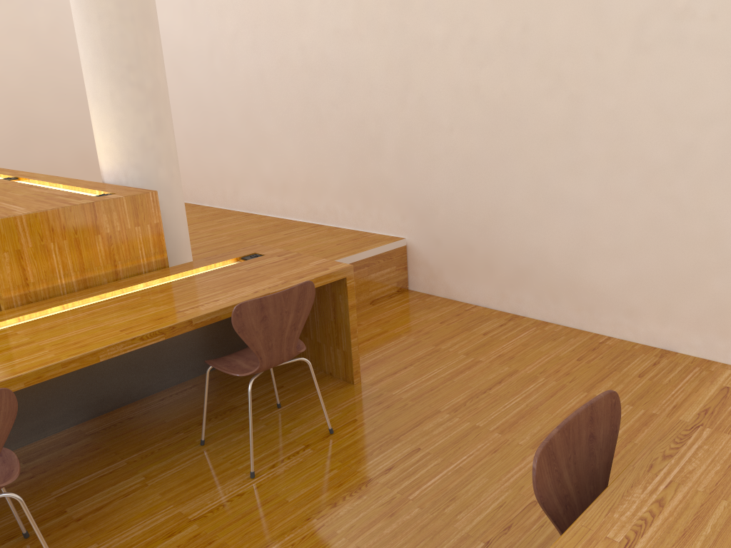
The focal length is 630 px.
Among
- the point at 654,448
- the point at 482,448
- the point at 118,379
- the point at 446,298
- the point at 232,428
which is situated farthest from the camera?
the point at 446,298

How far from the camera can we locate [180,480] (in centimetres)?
243

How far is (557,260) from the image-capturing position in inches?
142

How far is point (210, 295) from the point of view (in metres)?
2.65

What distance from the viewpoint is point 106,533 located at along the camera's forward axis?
216 cm

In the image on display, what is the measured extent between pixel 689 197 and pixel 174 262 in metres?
2.74

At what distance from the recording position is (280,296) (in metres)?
2.36

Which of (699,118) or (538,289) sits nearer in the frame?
(699,118)

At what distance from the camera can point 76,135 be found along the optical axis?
6241 mm

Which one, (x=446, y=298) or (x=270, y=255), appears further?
(x=446, y=298)

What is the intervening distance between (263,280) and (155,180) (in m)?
1.11

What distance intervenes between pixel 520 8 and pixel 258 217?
2.83 meters

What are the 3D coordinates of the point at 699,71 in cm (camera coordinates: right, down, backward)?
(151, -92, -287)

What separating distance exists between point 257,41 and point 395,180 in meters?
1.74

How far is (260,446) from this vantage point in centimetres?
263

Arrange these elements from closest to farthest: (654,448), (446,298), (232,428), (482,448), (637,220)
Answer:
(654,448)
(482,448)
(232,428)
(637,220)
(446,298)

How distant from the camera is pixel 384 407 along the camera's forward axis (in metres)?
2.89

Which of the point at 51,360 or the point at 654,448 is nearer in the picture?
the point at 654,448

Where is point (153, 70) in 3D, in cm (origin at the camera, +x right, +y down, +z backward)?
(-113, -109, -339)

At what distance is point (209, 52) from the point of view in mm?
5512

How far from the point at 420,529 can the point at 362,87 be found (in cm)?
311

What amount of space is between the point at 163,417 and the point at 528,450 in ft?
5.35

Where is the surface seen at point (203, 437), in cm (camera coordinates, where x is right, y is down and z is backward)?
(-68, 69, -265)
